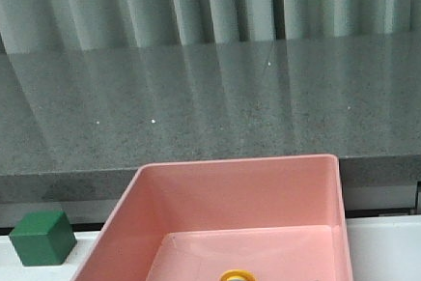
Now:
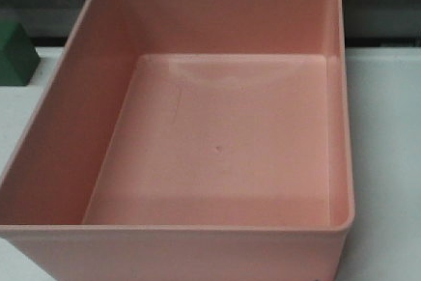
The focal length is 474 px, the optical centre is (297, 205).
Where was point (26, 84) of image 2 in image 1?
[61, 263]
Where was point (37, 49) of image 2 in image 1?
[75, 234]
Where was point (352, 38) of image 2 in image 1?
[353, 210]
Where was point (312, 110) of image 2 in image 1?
[320, 273]
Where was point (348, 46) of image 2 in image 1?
[349, 217]
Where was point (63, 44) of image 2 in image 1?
[99, 228]
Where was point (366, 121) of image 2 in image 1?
out of view
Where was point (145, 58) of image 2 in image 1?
[170, 236]
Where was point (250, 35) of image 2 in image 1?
[263, 212]
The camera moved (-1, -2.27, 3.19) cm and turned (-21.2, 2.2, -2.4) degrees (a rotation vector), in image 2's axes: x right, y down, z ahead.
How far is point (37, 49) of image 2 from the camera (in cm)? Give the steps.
In image 1: (75, 234)
Lens distortion: small
Without the rotation = (75, 234) rotated by (21.2, -2.2, 2.4) degrees = (43, 42)
Disparity in y = 42 − 49 = -7 px, too small to triangulate
Depth by eye ≈ 57.0 cm
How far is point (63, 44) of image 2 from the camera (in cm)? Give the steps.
In image 1: (99, 228)
Lens distortion: small
Without the rotation = (99, 228) rotated by (21.2, -2.2, 2.4) degrees = (68, 36)
Disparity in y = 36 − 44 = -8 px, too small to triangulate
Depth by eye ≈ 57.8 cm
